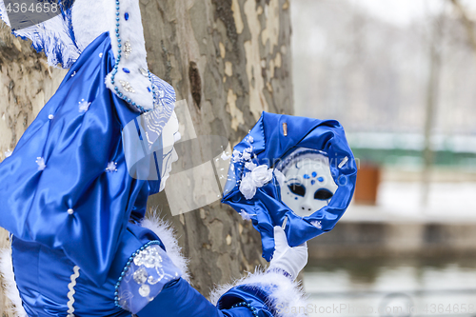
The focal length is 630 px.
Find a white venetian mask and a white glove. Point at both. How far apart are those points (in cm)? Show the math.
White venetian mask: pixel (168, 148), depth ≈ 148.1 cm
White glove: pixel (287, 254), depth ≈ 162.8 cm
Gap in the image plane ≈ 39.9 cm
Depth gap = 162.8 - 148.1 = 14.7 cm
Straight-line distance = sqrt(gap in the image plane^2 + depth gap^2) = sqrt(39.9^2 + 14.7^2) = 42.5 cm
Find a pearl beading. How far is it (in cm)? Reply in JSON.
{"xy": [128, 266], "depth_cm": 134.0}
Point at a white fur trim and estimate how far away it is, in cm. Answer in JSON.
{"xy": [168, 243], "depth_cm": 157.5}
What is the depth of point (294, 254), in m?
1.64
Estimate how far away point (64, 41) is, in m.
1.47
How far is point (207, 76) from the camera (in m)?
2.03
